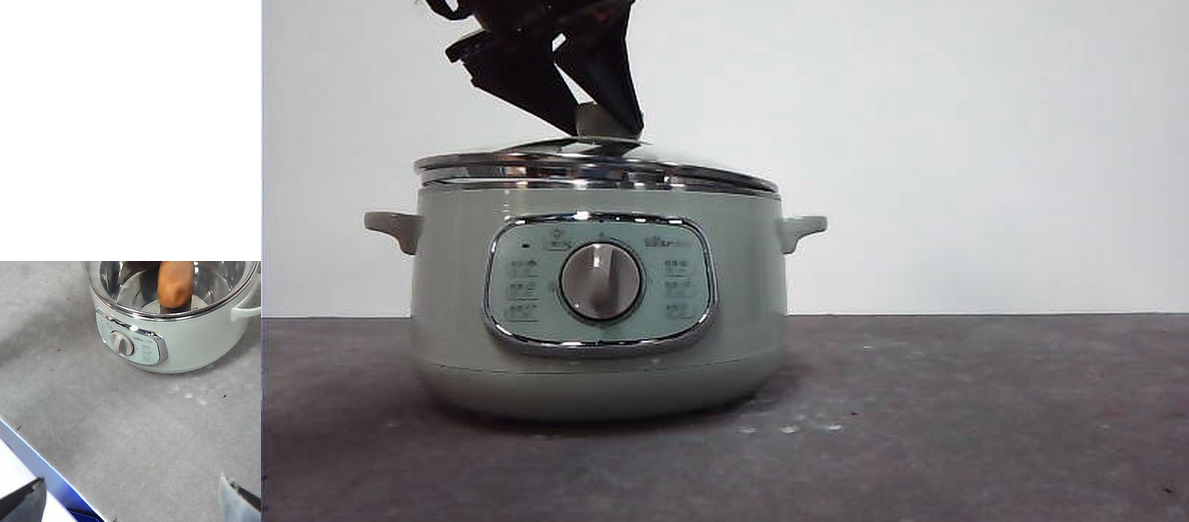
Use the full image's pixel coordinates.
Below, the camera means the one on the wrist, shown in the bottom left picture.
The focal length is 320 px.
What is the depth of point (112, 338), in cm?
46.0
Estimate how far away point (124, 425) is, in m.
0.493
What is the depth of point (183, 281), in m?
0.473
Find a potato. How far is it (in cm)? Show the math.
Pixel: (175, 280)
Endpoints: (158, 280), (192, 280)
Span in pixels = 192 − 158 = 34 px
Actual span ≈ 5.0 cm
Distance from the camera = focal length × actual span ÷ span in pixels = 320 × 5.0 ÷ 34 = 47.1 cm
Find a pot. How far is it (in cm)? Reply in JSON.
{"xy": [190, 339], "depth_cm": 42.6}
